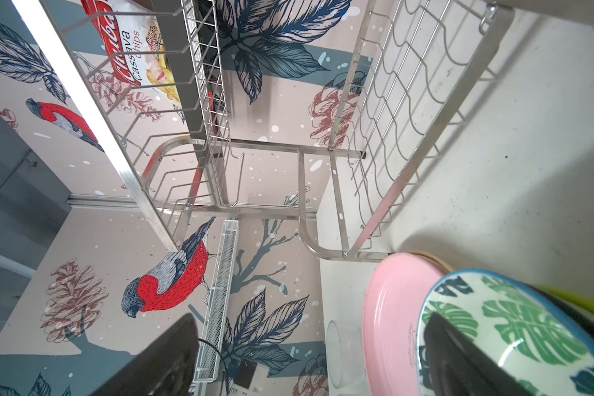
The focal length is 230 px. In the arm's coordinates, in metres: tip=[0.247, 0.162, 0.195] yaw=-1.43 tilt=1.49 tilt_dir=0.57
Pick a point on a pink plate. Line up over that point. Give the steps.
Pink plate: pixel (405, 277)
Going straight down, the gripper lands at: (555, 332)
Gap right in the image: about -0.151 m
Gap up in the image: about 0.081 m
Image right, in the arm's axes = (cos(yaw), sin(yaw)) = (cos(-1.43), sin(-1.43)) = (0.140, -0.990)
Image up, in the arm's axes = (-sin(yaw), cos(yaw)) = (0.990, 0.140)
Move = gap right * image right + gap up * image up = -0.151 * (0.140, -0.990) + 0.081 * (0.990, 0.140) = (0.059, 0.161) m
Goal = tip + move = (0.247, 0.162) + (0.059, 0.161) = (0.306, 0.323) m
Length of the move = sqrt(0.059^2 + 0.161^2) = 0.171 m
Lined up before the move (within 0.02 m)? 0.171 >= 0.02, so no
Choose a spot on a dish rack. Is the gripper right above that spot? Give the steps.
Dish rack: pixel (425, 73)
Going straight down, the gripper lands at: (555, 332)
Gap right in the image: about -0.012 m
Gap up in the image: about 0.294 m
Image right, in the arm's axes = (cos(yaw), sin(yaw)) = (cos(-1.43), sin(-1.43)) = (0.140, -0.990)
Image up, in the arm's axes = (-sin(yaw), cos(yaw)) = (0.990, 0.140)
Move = gap right * image right + gap up * image up = -0.012 * (0.140, -0.990) + 0.294 * (0.990, 0.140) = (0.289, 0.053) m
Goal = tip + move = (0.247, 0.162) + (0.289, 0.053) = (0.536, 0.215) m
Length of the move = sqrt(0.289^2 + 0.053^2) = 0.294 m
Lined up (within 0.02 m)? 0.294 >= 0.02, so no
